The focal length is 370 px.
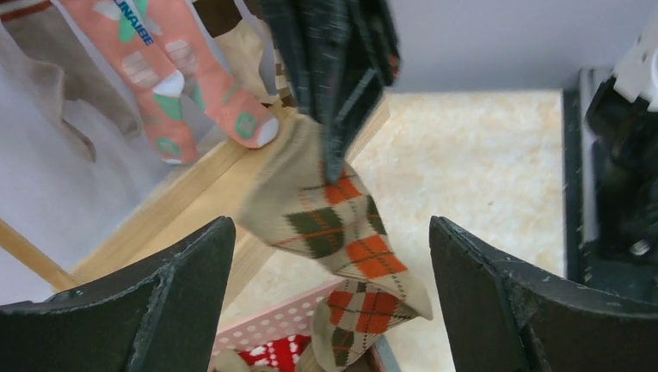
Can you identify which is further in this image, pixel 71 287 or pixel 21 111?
pixel 21 111

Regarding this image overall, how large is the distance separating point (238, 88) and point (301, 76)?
0.509 meters

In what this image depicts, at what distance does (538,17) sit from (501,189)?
345 mm

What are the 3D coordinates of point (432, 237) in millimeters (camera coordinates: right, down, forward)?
(40, 20, 143)

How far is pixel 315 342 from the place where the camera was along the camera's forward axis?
359 millimetres

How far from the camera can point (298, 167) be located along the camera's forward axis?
21.3 centimetres

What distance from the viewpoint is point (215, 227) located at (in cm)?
12.8

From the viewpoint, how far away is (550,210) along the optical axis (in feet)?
1.532

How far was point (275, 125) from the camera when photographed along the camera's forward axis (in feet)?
2.431

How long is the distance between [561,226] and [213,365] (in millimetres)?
424

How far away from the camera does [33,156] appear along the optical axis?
22.66 inches

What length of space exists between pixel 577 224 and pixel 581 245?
0.032 metres

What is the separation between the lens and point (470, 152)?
580 mm

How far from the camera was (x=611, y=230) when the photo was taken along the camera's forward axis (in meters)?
0.414

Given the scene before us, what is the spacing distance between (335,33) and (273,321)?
29.1 cm

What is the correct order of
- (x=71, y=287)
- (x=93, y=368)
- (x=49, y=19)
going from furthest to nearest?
1. (x=49, y=19)
2. (x=71, y=287)
3. (x=93, y=368)

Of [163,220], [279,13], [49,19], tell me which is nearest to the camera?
[279,13]

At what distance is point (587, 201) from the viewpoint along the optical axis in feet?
1.499

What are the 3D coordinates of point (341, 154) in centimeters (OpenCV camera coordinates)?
(0.7, -2.0, 23.1)

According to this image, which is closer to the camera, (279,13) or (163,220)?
(279,13)

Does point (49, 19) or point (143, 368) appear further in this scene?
point (49, 19)

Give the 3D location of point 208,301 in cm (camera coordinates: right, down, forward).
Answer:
(-3.8, 3.6, 11.7)

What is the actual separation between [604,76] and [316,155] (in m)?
0.651
